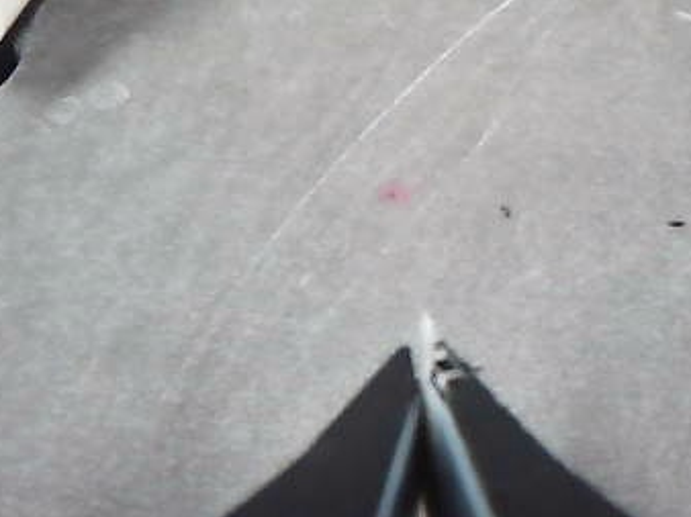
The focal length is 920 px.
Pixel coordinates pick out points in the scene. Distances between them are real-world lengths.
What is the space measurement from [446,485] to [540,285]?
0.163 m

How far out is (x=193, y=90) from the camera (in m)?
0.331

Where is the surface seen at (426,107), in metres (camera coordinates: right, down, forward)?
(0.028, -0.053, 0.318)

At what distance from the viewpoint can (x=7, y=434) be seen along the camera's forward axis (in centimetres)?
23.9

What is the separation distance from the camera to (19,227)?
0.946 ft

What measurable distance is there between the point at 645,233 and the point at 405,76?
0.108 m

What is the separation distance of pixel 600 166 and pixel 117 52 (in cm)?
18.3

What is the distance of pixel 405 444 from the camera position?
0.345 feet

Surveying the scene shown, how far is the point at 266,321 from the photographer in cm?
25.9

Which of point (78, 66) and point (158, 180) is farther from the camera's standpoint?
point (78, 66)

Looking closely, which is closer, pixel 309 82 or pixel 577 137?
pixel 577 137

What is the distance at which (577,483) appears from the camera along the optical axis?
0.298 feet

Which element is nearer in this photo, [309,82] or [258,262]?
[258,262]

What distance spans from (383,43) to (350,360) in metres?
0.147

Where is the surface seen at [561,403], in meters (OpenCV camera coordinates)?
(0.055, 0.037, 0.234)

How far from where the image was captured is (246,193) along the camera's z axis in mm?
294

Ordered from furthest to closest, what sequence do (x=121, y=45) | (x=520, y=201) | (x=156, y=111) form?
(x=121, y=45) → (x=156, y=111) → (x=520, y=201)

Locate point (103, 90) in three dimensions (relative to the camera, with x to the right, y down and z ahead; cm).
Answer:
(-8.6, -6.0, 33.4)

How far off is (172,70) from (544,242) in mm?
154

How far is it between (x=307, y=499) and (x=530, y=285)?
182 millimetres

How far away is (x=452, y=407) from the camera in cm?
10.8

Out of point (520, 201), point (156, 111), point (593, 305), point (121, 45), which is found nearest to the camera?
point (593, 305)

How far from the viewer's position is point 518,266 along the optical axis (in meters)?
0.266
